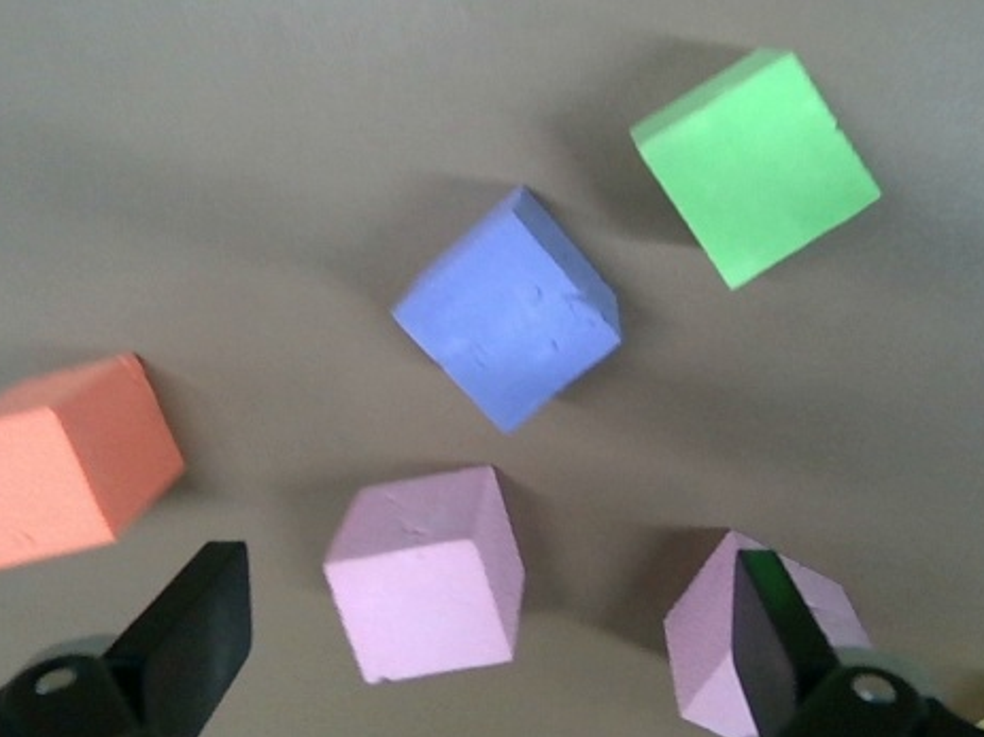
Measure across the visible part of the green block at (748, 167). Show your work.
True span: about 5.9 cm
Endpoints: (678, 211), (832, 116)
Span in the image = sqrt((832 - 678)^2 + (211 - 116)^2) = 181 px
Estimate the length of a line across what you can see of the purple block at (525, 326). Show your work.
True span: about 6.6 cm
Endpoints: (453, 245), (573, 380)
Span in the image = sqrt((573 - 453)^2 + (380 - 245)^2) = 181 px
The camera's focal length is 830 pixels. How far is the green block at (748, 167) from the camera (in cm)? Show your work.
Distance from the camera = focal length * true span / span in the image = 830 * 5.9 / 181 = 27.1 cm
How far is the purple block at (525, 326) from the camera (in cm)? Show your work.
Distance from the camera = focal length * true span / span in the image = 830 * 6.6 / 181 = 30.3 cm
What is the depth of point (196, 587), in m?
0.130
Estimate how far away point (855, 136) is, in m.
0.334
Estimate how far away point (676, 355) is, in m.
0.361
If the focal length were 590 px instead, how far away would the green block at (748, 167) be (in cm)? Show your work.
Distance from the camera = focal length * true span / span in the image = 590 * 5.9 / 181 = 19.2 cm
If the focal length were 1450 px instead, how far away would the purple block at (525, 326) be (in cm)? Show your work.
Distance from the camera = focal length * true span / span in the image = 1450 * 6.6 / 181 = 52.9 cm
